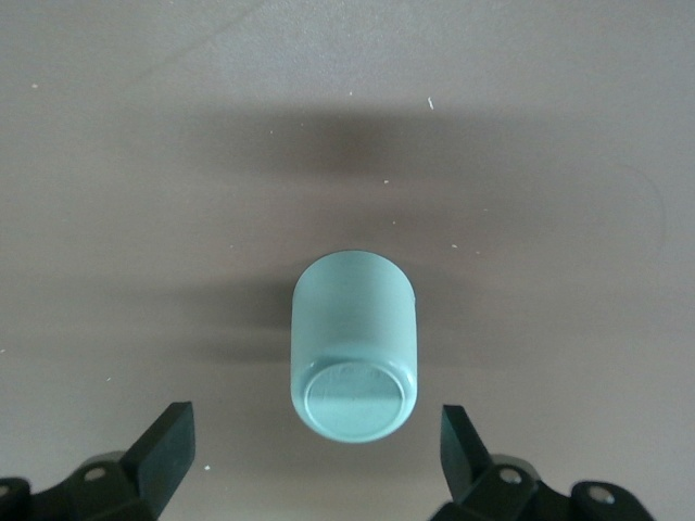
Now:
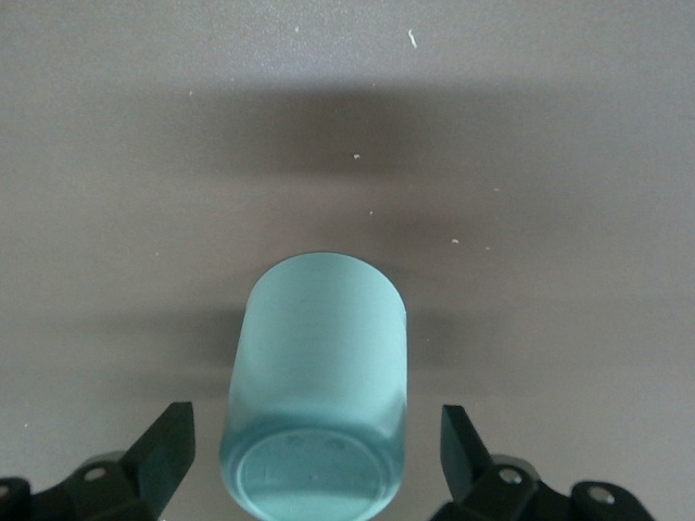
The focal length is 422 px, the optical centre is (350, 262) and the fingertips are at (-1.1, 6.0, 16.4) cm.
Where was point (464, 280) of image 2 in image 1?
[460, 275]
